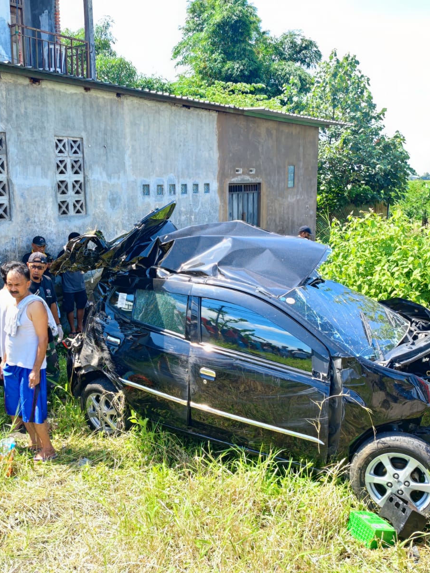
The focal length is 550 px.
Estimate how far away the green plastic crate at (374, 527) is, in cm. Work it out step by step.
Endpoints: (349, 515), (394, 544)
True size ≈ 34.4 cm
Size in pixels = √((394 - 349)² + (544 - 515)²) = 54 px
Depth = focal length · true size / size in pixels = 550 · 34.4 / 54 = 350.4 cm
